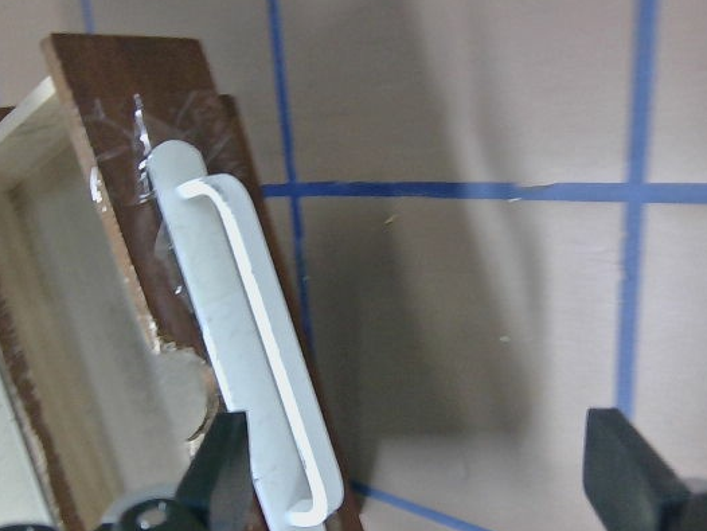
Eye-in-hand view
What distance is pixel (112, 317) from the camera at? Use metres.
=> 0.360m.
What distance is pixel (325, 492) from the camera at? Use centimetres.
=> 28.3cm.
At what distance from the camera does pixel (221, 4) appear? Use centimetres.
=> 45.9cm.
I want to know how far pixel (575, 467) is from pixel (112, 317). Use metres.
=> 0.286m.
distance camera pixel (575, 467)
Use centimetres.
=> 37.3cm.
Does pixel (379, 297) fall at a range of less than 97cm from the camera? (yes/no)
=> Yes.
